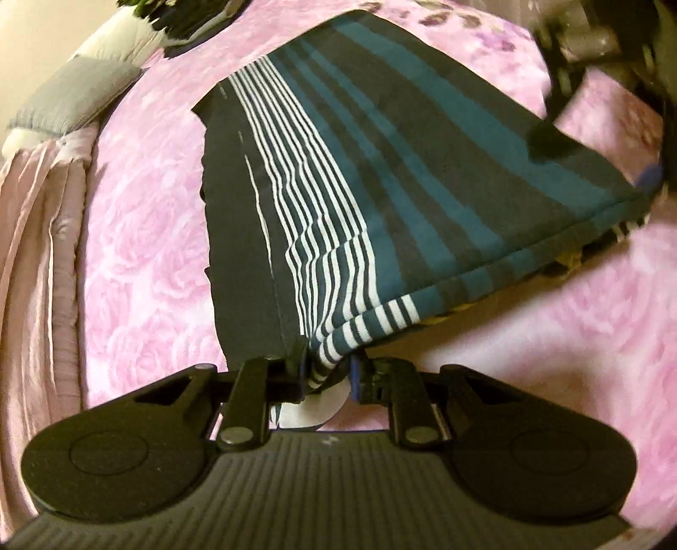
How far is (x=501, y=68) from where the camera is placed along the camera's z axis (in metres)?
0.253

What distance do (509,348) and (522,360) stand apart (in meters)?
0.012

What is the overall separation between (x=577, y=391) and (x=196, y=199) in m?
0.388

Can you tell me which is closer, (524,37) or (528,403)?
(528,403)

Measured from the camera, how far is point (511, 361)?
6.47 inches

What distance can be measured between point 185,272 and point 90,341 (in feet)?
0.660

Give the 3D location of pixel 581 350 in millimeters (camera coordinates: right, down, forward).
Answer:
(153, 47, 148)

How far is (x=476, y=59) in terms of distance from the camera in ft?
0.881

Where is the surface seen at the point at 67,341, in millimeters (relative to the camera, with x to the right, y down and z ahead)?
(-362, 89, 306)

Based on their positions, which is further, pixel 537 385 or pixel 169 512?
pixel 537 385

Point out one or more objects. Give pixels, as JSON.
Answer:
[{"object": "pleated pale pink bed skirt", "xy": [37, 237]}, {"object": "pink rose-print bedspread", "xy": [147, 237]}, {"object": "striped garment", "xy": [381, 178]}]

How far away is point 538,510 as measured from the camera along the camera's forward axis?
0.035 metres

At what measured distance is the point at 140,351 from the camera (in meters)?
0.282

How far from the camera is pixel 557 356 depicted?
0.504 feet

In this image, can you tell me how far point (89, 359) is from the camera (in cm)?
31.2

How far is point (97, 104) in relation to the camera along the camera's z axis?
2.048 feet

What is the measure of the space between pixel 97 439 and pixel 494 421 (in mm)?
89
